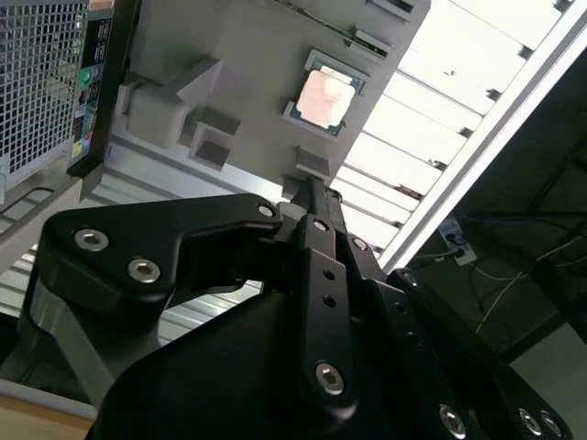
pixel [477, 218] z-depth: 128.7 cm
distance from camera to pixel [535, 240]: 136.1 cm
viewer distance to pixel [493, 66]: 32.0 cm
